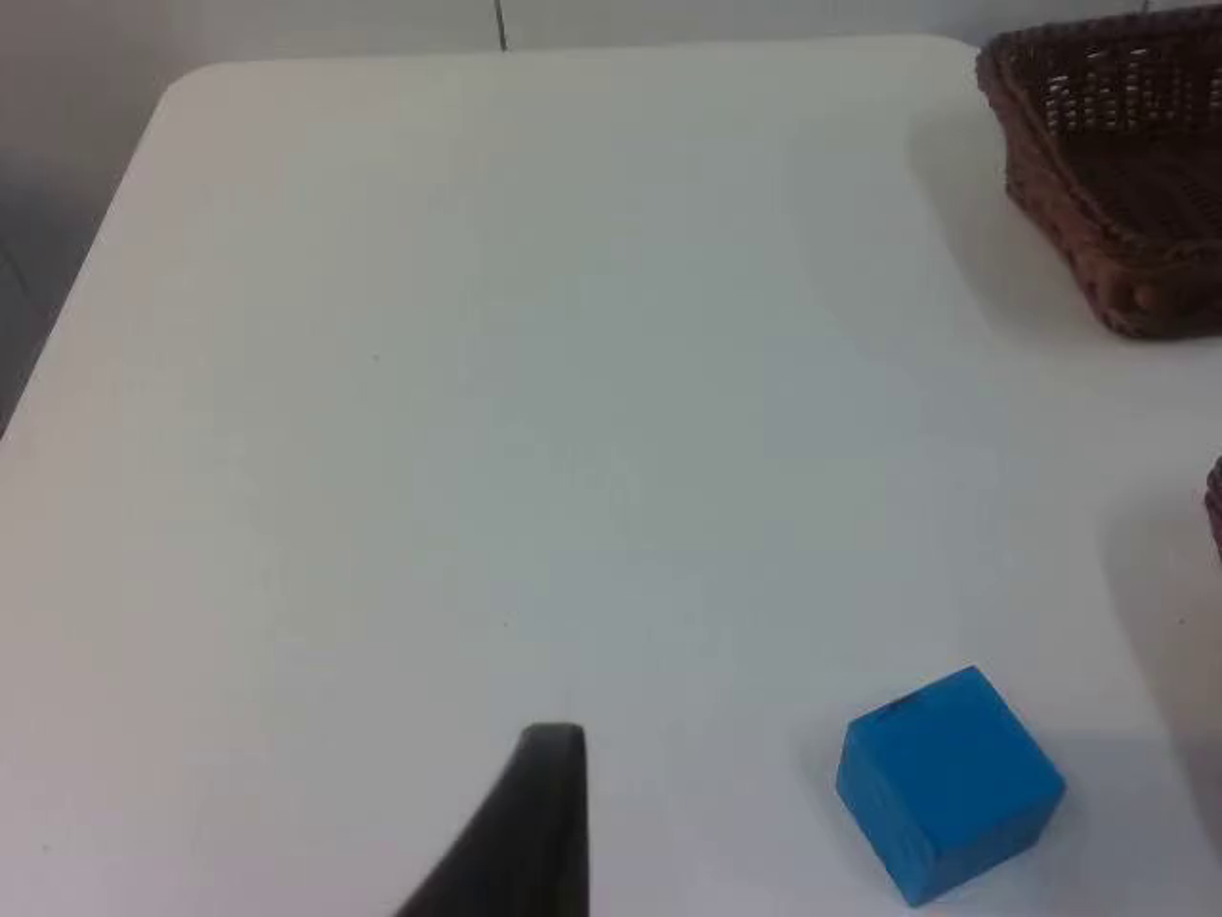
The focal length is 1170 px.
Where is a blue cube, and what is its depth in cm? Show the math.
Location: (949, 782)
Endpoints: (861, 832), (1028, 732)
Span in pixels = √((1028 - 861)² + (832 - 732)²) = 195 px
Real span ≈ 6.7 cm
Distance = focal length · real span / span in pixels = 1170 · 6.7 / 195 = 40.2 cm
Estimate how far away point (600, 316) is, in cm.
58.9
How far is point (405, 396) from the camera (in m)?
0.559
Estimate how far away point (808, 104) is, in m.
0.701
